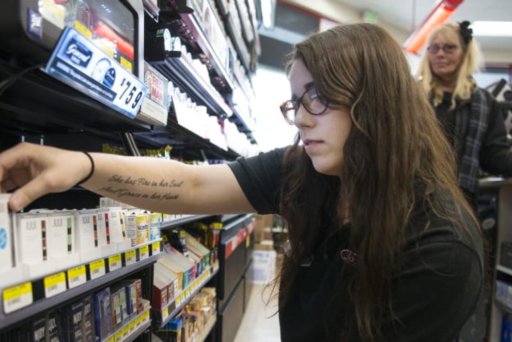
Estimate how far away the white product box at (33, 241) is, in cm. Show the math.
Edge pixels: (30, 213), (32, 264)
Actual size ≈ 10.1 cm
Size in pixels = √((32 - 30)² + (264 - 213)²) = 51 px
Focal length ≈ 410 px
Distance from the camera = focal length · actual size / size in pixels = 410 · 10.1 / 51 = 81.2 cm
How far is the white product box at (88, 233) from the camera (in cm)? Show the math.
Edge pixels: (85, 209), (87, 255)
Actual size ≈ 11.3 cm
Size in pixels = √((87 - 85)² + (255 - 209)²) = 46 px
Distance from the camera = focal length · actual size / size in pixels = 410 · 11.3 / 46 = 100.7 cm
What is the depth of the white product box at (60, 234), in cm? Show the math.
Edge pixels: (60, 210), (60, 257)
Actual size ≈ 10.4 cm
Size in pixels = 257 - 210 = 47 px
Distance from the camera = focal length · actual size / size in pixels = 410 · 10.4 / 47 = 90.7 cm
